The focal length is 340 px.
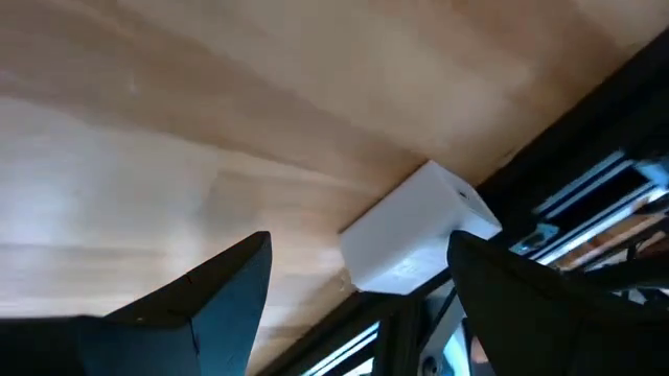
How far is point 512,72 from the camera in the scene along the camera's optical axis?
0.319 feet

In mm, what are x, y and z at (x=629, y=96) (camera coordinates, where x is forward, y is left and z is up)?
(108, -96, 30)

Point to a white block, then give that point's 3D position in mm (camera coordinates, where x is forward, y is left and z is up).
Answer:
(412, 235), at (107, -25, -15)

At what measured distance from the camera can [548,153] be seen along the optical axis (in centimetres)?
12.1

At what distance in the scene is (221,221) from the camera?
0.107 metres

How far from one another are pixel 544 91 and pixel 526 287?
0.232ft

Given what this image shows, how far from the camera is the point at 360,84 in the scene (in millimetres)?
84

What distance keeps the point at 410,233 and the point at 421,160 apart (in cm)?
2.6

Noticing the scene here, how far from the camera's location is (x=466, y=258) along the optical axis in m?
0.094

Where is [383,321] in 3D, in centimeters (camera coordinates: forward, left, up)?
(16.3, -2.4, -6.3)

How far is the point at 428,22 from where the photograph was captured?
76mm

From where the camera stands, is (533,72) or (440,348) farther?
(440,348)

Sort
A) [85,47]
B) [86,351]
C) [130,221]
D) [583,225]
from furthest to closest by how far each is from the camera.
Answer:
[583,225] → [130,221] → [85,47] → [86,351]

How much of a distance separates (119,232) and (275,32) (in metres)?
0.072

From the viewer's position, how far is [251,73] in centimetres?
7.2

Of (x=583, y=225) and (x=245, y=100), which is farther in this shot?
(x=583, y=225)

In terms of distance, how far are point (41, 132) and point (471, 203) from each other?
111 millimetres

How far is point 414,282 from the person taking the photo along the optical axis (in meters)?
0.126
